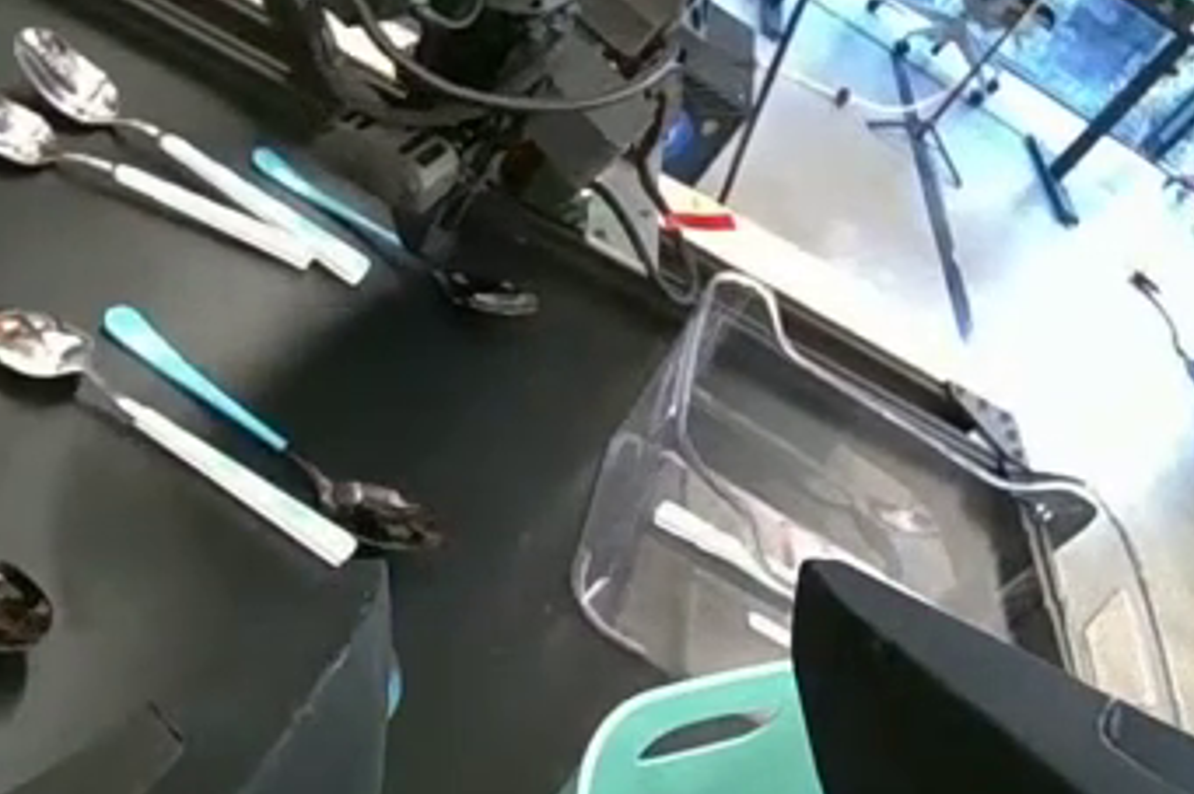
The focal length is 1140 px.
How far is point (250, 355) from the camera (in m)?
0.513
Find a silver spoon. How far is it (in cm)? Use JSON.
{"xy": [8, 131], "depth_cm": 52.3}
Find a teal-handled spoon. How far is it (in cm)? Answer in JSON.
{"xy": [365, 505], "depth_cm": 47.4}
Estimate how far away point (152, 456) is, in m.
0.448
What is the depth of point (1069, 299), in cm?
361.1
